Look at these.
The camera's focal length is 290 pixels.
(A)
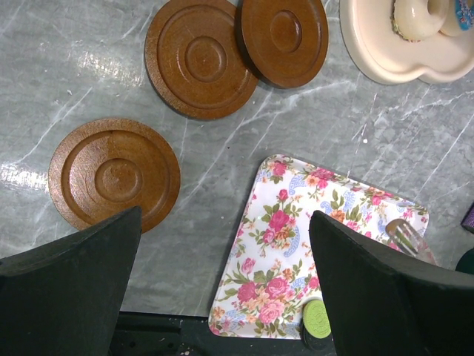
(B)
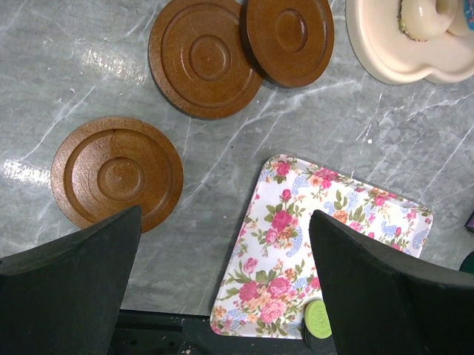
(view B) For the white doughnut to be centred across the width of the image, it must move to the left.
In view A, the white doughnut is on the right.
